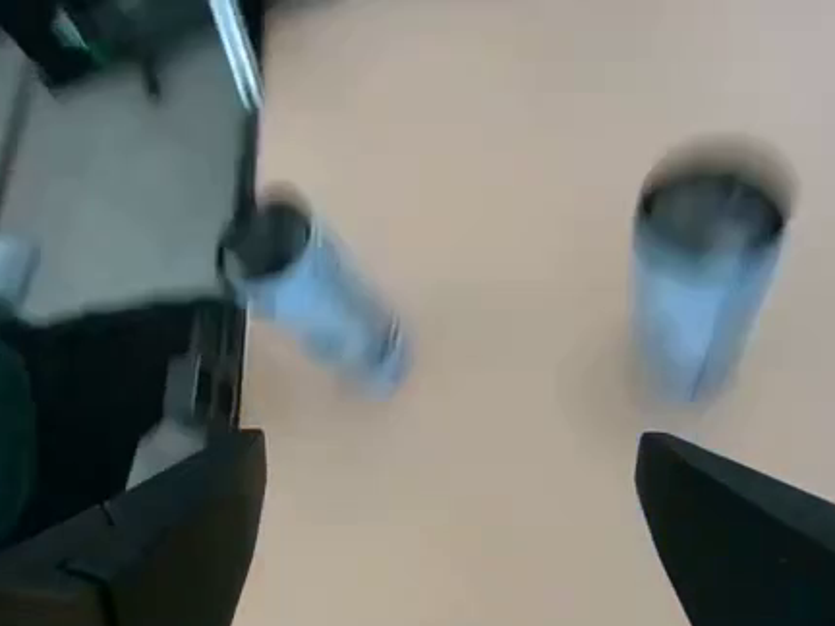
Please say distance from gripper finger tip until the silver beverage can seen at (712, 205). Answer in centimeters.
19.6 centimetres.
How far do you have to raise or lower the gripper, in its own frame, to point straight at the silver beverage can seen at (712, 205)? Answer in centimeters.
2.2 centimetres up.
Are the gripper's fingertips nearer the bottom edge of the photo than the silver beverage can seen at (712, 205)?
Yes.
